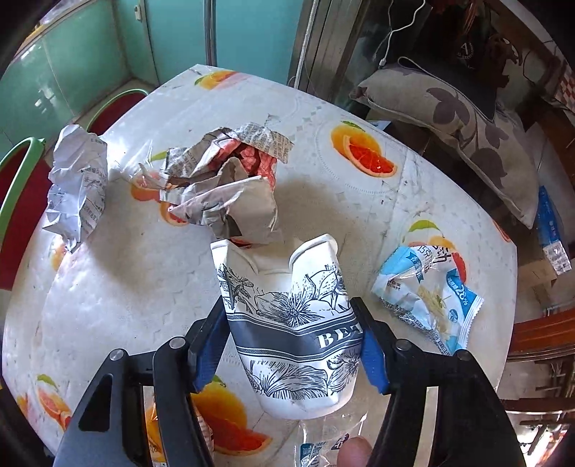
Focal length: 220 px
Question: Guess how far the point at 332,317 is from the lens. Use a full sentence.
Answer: The depth of the point at 332,317 is 3.7 inches.

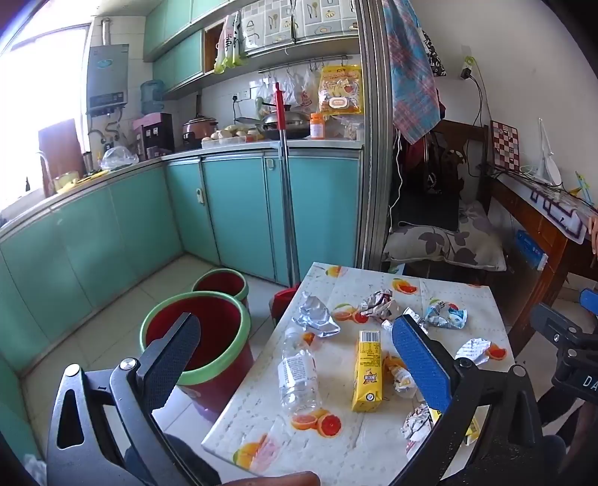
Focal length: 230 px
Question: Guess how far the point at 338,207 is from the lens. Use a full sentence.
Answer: The depth of the point at 338,207 is 35.4 inches.

